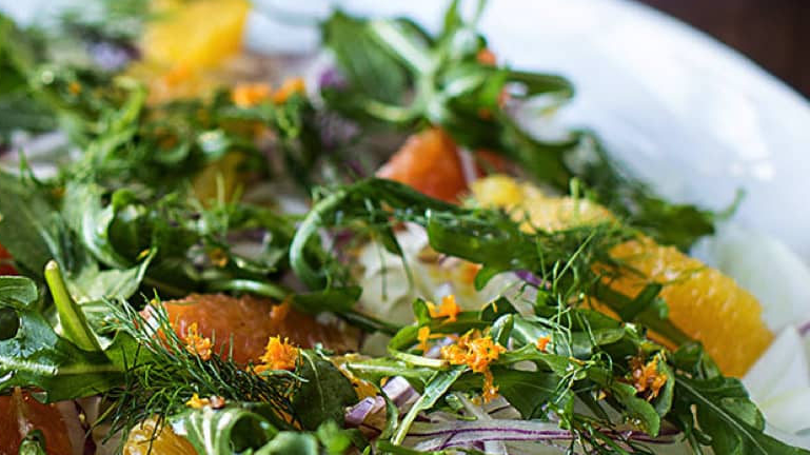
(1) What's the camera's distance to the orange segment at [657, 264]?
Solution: Looks like 0.477 m.
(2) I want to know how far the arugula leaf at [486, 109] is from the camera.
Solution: It's about 0.521 m away.
